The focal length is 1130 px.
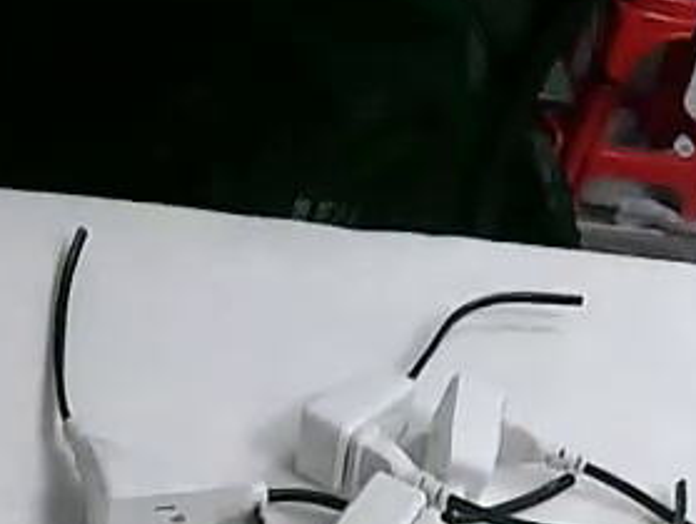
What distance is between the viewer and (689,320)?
46.6 cm

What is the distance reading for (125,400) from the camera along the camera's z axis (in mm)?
376

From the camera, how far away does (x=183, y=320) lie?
412 mm

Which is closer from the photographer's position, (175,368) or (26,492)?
(26,492)

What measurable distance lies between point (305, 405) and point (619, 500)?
0.361 ft

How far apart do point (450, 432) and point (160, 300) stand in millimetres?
121

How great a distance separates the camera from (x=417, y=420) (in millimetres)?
389

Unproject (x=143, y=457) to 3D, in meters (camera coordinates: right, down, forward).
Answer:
(-0.061, 0.058, 0.334)

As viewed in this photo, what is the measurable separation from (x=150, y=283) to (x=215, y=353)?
42mm

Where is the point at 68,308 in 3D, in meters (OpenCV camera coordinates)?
(-0.101, 0.017, 0.406)

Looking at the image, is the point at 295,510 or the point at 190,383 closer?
the point at 295,510

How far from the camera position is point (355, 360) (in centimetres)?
41.7

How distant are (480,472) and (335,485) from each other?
47 mm

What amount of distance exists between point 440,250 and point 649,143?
1.300 meters

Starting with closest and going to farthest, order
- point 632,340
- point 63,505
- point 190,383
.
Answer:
point 63,505, point 190,383, point 632,340

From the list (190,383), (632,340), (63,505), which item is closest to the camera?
(63,505)

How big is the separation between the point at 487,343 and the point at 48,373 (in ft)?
0.538

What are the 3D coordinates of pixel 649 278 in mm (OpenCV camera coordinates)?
(127, 7, 485)

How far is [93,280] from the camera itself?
1.376 feet

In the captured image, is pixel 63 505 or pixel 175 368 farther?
pixel 175 368

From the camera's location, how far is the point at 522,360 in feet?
1.398

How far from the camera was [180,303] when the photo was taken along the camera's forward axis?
419 millimetres

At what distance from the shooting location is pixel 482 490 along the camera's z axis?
36.6 centimetres
